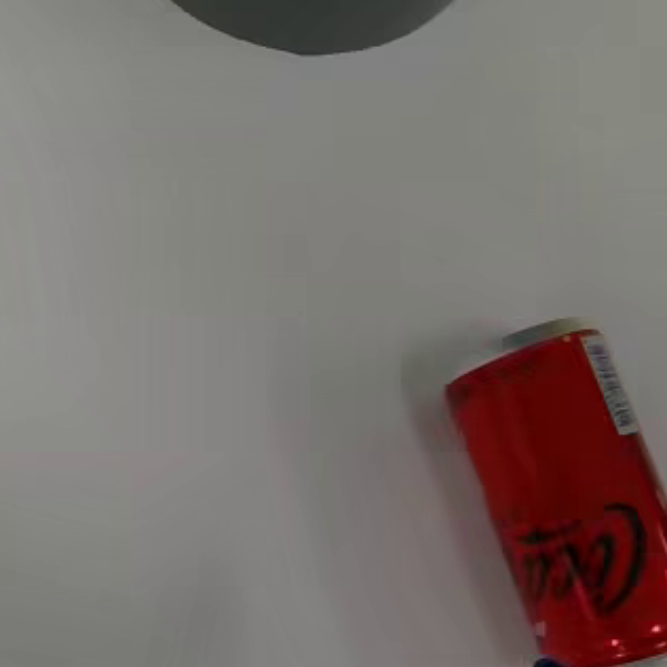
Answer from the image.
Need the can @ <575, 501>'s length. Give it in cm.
10 centimeters
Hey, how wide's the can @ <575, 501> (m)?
0.05 meters
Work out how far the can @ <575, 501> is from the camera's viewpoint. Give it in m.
0.25 meters
